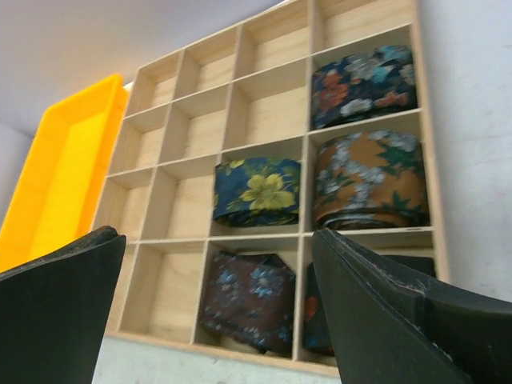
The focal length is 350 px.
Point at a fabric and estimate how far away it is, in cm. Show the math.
Location: (363, 84)
Opposite edges: (312, 96), (413, 74)
Size in the image = √((413 − 312)² + (96 − 74)²) = 103 px
True size ≈ 9.6 cm
Distance from the camera = focal length × true size / size in the image = 350 × 9.6 / 103 = 32.6 cm
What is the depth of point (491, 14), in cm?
35.3
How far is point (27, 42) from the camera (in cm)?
65.3
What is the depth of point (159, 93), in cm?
63.9
